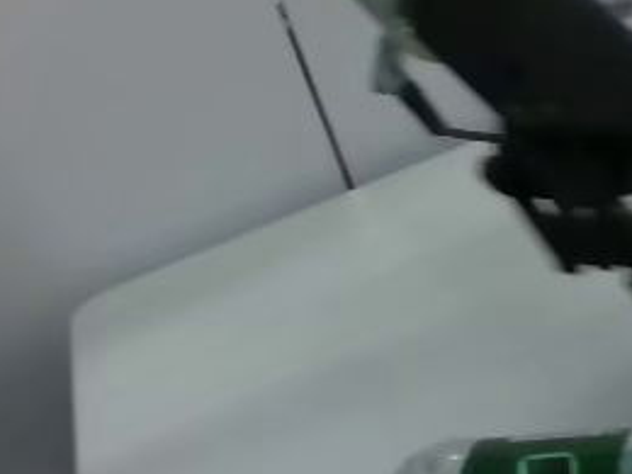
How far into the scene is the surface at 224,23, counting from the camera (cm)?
89.1 centimetres.
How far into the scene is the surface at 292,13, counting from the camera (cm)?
89.9 centimetres.
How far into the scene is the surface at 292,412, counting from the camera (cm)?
67.6 centimetres.
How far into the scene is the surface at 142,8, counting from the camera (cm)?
87.9 centimetres.
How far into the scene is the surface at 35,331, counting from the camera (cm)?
93.1 centimetres.
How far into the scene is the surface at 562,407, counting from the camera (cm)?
59.1 centimetres.
